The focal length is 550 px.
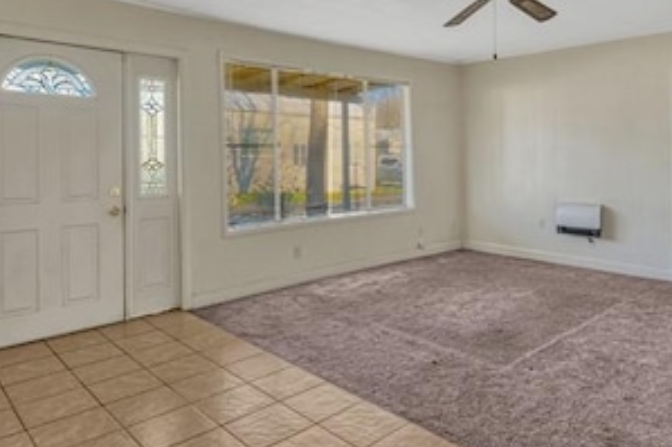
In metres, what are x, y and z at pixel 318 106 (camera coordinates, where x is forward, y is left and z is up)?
(5.77, 0.15, 1.26)

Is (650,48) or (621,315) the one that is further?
(650,48)

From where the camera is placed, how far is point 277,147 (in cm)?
543

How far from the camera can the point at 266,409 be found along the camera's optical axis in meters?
2.99

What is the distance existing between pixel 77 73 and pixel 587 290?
462cm

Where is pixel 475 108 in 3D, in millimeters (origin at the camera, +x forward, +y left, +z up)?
(6882, -1855, 1517)

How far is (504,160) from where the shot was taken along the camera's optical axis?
21.7ft

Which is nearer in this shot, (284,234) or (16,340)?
(16,340)

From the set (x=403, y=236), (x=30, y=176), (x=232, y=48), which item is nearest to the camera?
(x=30, y=176)

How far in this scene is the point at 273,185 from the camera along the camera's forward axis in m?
5.42

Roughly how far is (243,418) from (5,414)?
3.97 feet

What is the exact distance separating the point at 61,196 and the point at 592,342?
3.86m

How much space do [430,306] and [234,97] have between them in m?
2.55

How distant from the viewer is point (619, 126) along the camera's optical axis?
17.6ft

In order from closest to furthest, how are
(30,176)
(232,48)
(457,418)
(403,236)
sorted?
(457,418) → (30,176) → (232,48) → (403,236)

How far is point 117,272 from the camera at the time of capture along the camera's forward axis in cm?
456

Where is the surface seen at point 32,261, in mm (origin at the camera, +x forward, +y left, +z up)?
(4173, 2037, -219)

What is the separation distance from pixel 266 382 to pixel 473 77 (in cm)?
499

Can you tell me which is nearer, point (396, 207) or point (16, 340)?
point (16, 340)

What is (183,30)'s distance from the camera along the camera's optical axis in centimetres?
460

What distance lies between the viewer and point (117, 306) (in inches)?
180

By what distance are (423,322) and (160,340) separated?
6.13 ft

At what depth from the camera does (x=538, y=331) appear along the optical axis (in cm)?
395
